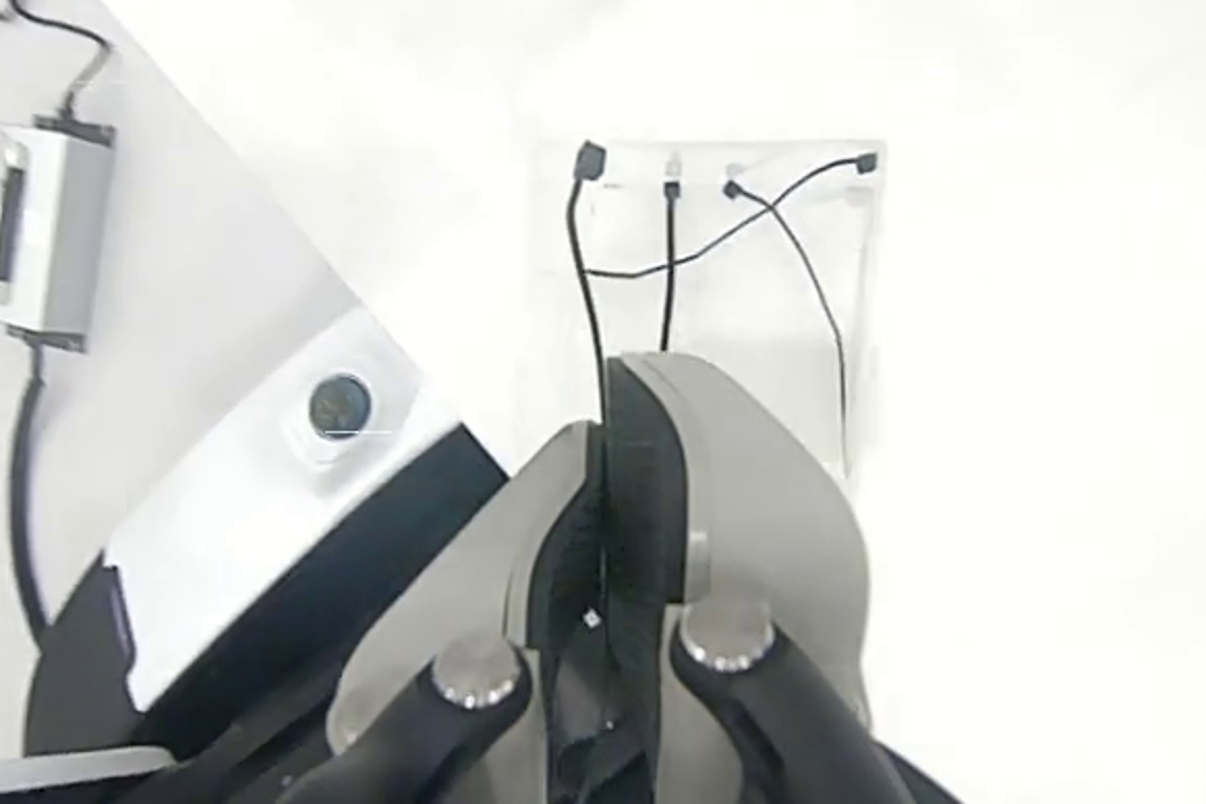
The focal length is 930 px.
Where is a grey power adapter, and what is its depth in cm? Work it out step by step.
Location: (38, 237)
Edges: (27, 343), (58, 127)
Size in pixels = sqrt((58 - 27)^2 + (343 - 127)^2) = 218 px
Actual size: about 26.8 cm
Distance from the camera = focal length * actual size / size in pixels = 930 * 26.8 / 218 = 114.3 cm
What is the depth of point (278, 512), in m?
0.68
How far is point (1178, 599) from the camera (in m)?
0.24
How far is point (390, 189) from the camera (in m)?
0.31
